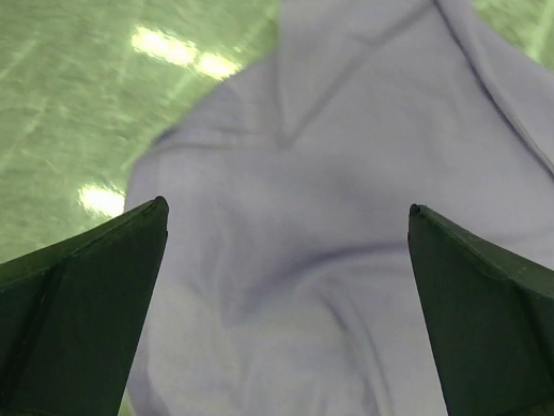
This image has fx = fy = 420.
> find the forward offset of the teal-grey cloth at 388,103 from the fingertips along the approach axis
0.15 meters
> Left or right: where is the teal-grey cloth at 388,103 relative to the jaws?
right
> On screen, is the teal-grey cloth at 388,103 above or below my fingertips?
above
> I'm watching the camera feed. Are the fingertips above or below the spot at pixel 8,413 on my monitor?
above
